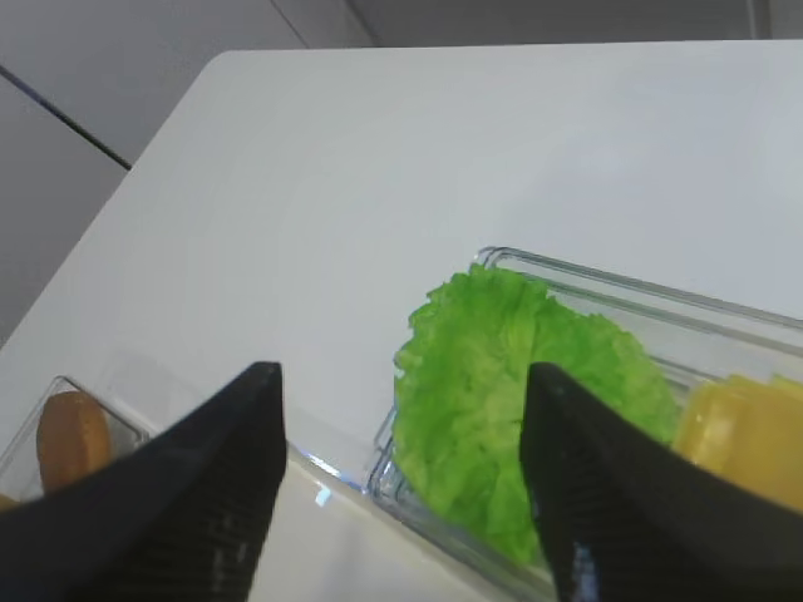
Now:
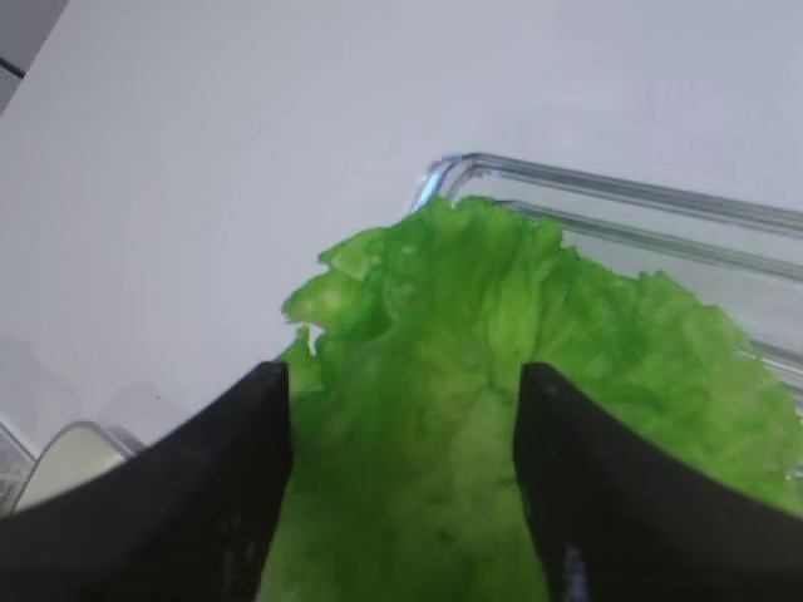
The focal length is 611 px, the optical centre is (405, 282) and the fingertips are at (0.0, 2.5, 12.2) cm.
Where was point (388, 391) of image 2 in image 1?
[449, 361]
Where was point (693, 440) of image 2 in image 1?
[616, 398]
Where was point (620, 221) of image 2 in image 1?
[579, 286]
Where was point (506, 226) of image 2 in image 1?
[515, 281]
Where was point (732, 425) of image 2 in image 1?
[636, 392]
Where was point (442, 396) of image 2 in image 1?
[479, 369]
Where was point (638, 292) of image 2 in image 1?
[588, 324]
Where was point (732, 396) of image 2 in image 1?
[636, 378]
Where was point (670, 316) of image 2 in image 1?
[605, 337]
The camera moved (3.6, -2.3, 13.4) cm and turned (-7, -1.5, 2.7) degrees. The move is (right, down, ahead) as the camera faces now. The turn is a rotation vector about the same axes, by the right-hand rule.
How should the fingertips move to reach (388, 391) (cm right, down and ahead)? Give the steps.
Same point in image 1: (449, 361)
Lens distortion: small
Corrected for the turn = (449, 361) rotated by (7, 1.5, -2.7) degrees = (467, 284)
Disparity in y = 284 − 391 = -107 px
Pixels from centre = 284 − 282 = 2 px
Depth = (focal length × move down − pixels from centre × move ahead) ÷ disparity = (611 × (-2.3) − 2 × 13.4) ÷ (-107) = (-1405.3 − 26.8) ÷ (-107) = -1432.1 ÷ (-107) = 13.4 cm
Right of the camera = (x − centre x) × depth ÷ focal length = (388 − 405) × 13.4 ÷ 611 = -0.4 cm
Down from the camera = (y − centre y) × depth ÷ focal length = (391 − 282) × 13.4 ÷ 611 = 2.4 cm
From the fingertips = (right, down, depth) − fingertips = (-0.4, 2.4, 13.4) − (0.0, 2.5, 12.2) = (-0.4, -0.1, 1.2) cm
Between the fingers? maybe
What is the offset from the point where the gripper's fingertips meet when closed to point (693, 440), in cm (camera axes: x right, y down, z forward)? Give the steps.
Same point in image 1: (616, 398)
Lens distortion: small
Corrected for the turn = (616, 398) rotated by (7, 1.5, -2.7) degrees = (634, 312)
Disparity in y = 312 − 440 = -128 px
Pixels from centre = 312 − 282 = 30 px
Depth = (focal length × move down − pixels from centre × move ahead) ÷ disparity = (611 × (-2.3) − 30 × 13.4) ÷ (-128) = (-1405.3 − 402) ÷ (-128) = -1807.3 ÷ (-128) = 14.1 cm
Right of the camera = (x − centre x) × depth ÷ focal length = (693 − 405) × 14.1 ÷ 611 = 6.6 cm
Down from the camera = (y − centre y) × depth ÷ focal length = (440 − 282) × 14.1 ÷ 611 = 3.6 cm
From the fingertips = (right, down, depth) − fingertips = (6.6, 3.6, 14.1) − (0.0, 2.5, 12.2) = (6.6, 1.1, 1.9) cm
Between the fingers? no
